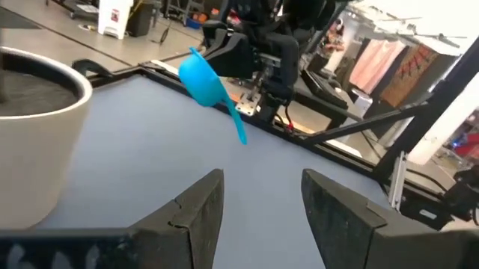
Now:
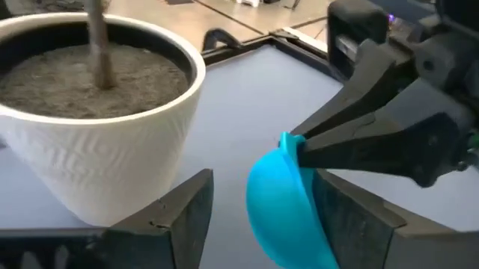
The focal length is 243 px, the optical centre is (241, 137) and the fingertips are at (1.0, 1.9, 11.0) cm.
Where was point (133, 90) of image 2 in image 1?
[26, 104]
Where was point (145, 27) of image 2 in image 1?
[25, 55]
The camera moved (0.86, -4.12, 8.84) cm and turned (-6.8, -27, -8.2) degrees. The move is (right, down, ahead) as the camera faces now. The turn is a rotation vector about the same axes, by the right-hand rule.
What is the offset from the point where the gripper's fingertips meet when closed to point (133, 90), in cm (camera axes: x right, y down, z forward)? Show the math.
In image 1: (26, 104)
Lens distortion: small
Without the rotation = (26, 104) rotated by (6.8, 27, 8.2) degrees = (182, 67)
Disparity in x = 182 - 133 = 49 px
Pixels from centre = 182 - 241 = -59 px
Depth = (focal length · move right - pixels from centre · move ahead) / disparity = (243 · 0.86 - (-59) · 8.84) / 49 = (208.98 - (-521.56)) / 49 = 730.54 / 49 = 14.9 cm
Right of the camera = (x - centre x) · depth / focal length = (133 - 241) · 14.9 / 243 = -6.6 cm
Down from the camera = (y - centre y) · depth / focal length = (90 - 137) · 14.9 / 243 = -2.9 cm
Offset = (right, down, depth) - fingertips = (-6.6, -2.9, 14.9) - (1.0, 1.9, 11.0) = (-7.6, -4.8, 3.9) cm
If I closed now, would that point be between the fingertips? no
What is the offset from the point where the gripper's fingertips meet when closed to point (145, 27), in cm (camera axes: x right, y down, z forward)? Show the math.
In image 1: (25, 55)
Lens distortion: small
Without the rotation = (25, 55) rotated by (6.8, 27, 8.2) degrees = (184, 27)
Disparity in x = 184 - 145 = 39 px
Pixels from centre = 184 - 241 = -57 px
Depth = (focal length · move right - pixels from centre · move ahead) / disparity = (243 · 0.86 - (-57) · 8.84) / 39 = (208.98 - (-503.88)) / 39 = 712.86 / 39 = 18.3 cm
Right of the camera = (x - centre x) · depth / focal length = (145 - 241) · 18.3 / 243 = -7.2 cm
Down from the camera = (y - centre y) · depth / focal length = (27 - 137) · 18.3 / 243 = -8.3 cm
Offset = (right, down, depth) - fingertips = (-7.2, -8.3, 18.3) - (1.0, 1.9, 11.0) = (-8.2, -10.2, 7.3) cm
If I closed now, would that point be between the fingertips? no
